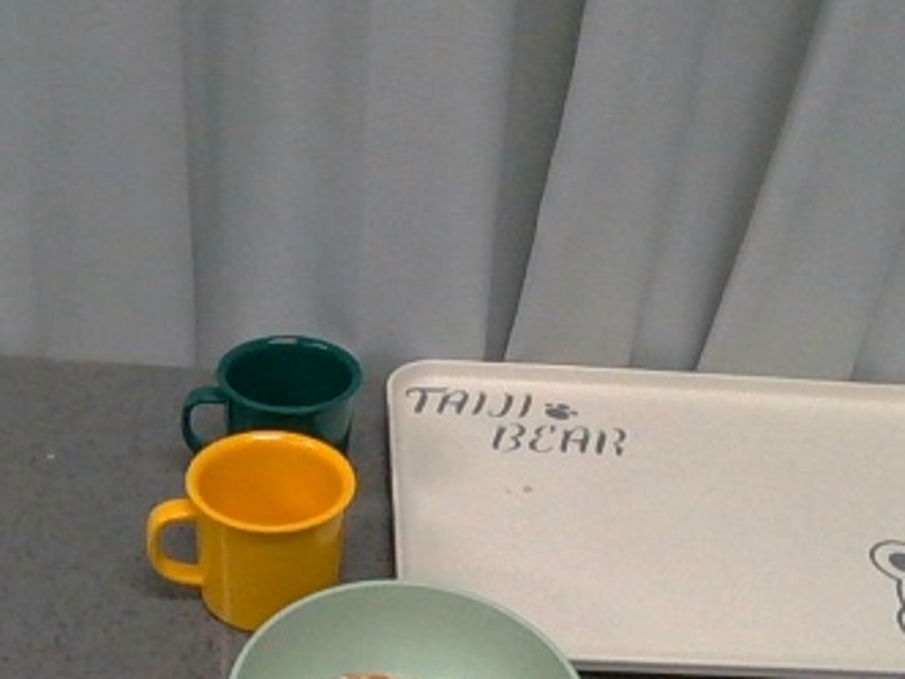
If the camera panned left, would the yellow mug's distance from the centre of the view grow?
No.
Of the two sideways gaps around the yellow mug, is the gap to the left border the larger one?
No.
